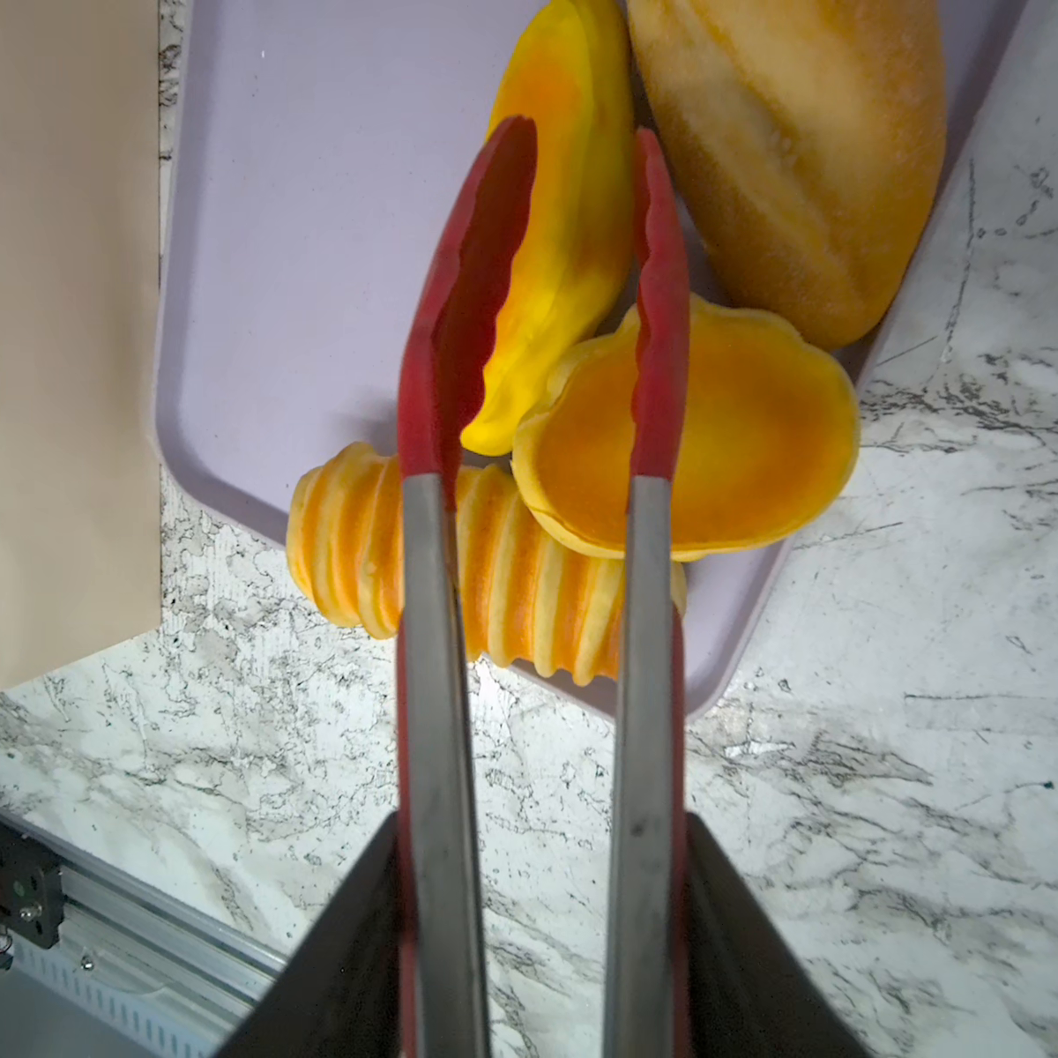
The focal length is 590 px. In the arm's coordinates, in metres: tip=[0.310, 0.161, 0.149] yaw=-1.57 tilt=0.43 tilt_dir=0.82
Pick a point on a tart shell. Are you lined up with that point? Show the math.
Tart shell: at (749, 439)
Spot straight below the gripper: (539, 846)
Error right in the picture ≈ 0.030 m
Error up in the picture ≈ 0.055 m
Picture right, in the arm's axes = (cos(yaw), sin(yaw)) = (cos(-1.57), sin(-1.57)) = (0.001, -1.000)
Picture up, in the arm's axes = (-sin(yaw), cos(yaw)) = (1.000, 0.001)
Move = error right × picture right + error up × picture up = 0.030 × (0.001, -1.000) + 0.055 × (1.000, 0.001) = (0.055, -0.030) m
Target = tip + move = (0.310, 0.161) + (0.055, -0.030) = (0.365, 0.131) m
Length of the move = √(0.055² + (-0.030)²) = 0.063 m
Lined up (within 0.02 m)? 0.063 ≥ 0.02, so no
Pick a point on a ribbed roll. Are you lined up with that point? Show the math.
Ribbed roll: at (529, 587)
Spot straight below the gripper: (539, 846)
Error right in the picture ≈ -0.034 m
Error up in the picture ≈ 0.009 m
Picture right, in the arm's axes = (cos(yaw), sin(yaw)) = (cos(-1.57), sin(-1.57)) = (0.001, -1.000)
Picture up, in the arm's axes = (-sin(yaw), cos(yaw)) = (1.000, 0.001)
Move = error right × picture right + error up × picture up = -0.034 × (0.001, -1.000) + 0.009 × (1.000, 0.001) = (0.009, 0.034) m
Target = tip + move = (0.310, 0.161) + (0.009, 0.034) = (0.319, 0.195) m
Length of the move = √(0.009² + 0.034²) = 0.035 m
Lined up (within 0.02 m)? 0.035 ≥ 0.02, so no
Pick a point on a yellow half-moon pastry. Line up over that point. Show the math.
Yellow half-moon pastry: at (567, 230)
Spot straight below the gripper: (539, 846)
Error right in the picture ≈ -0.019 m (measured parallel to the ground, though from here the point appears right of the landing spot)
Error up in the picture ≈ 0.107 m
Picture right, in the arm's axes = (cos(yaw), sin(yaw)) = (cos(-1.57), sin(-1.57)) = (0.001, -1.000)
Picture up, in the arm's axes = (-sin(yaw), cos(yaw)) = (1.000, 0.001)
Move = error right × picture right + error up × picture up = -0.019 × (0.001, -1.000) + 0.107 × (1.000, 0.001) = (0.107, 0.019) m
Target = tip + move = (0.310, 0.161) + (0.107, 0.019) = (0.417, 0.180) m
Length of the move = √(0.107² + 0.019²) = 0.109 m
Already lined up (within 0.02 m)? 0.109 ≥ 0.02, so no
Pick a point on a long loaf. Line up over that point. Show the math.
Long loaf: at (796, 155)
Spot straight below the gripper: (539, 846)
Error right in the picture ≈ 0.038 m
Error up in the picture ≈ 0.119 m
Picture right, in the arm's axes = (cos(yaw), sin(yaw)) = (cos(-1.57), sin(-1.57)) = (0.001, -1.000)
Picture up, in the arm's axes = (-sin(yaw), cos(yaw)) = (1.000, 0.001)
Move = error right × picture right + error up × picture up = 0.038 × (0.001, -1.000) + 0.119 × (1.000, 0.001) = (0.119, -0.038) m
Target = tip + move = (0.310, 0.161) + (0.119, -0.038) = (0.429, 0.123) m
Length of the move = √(0.119² + (-0.038)²) = 0.125 m
Already lined up (within 0.02 m)? 0.125 ≥ 0.02, so no
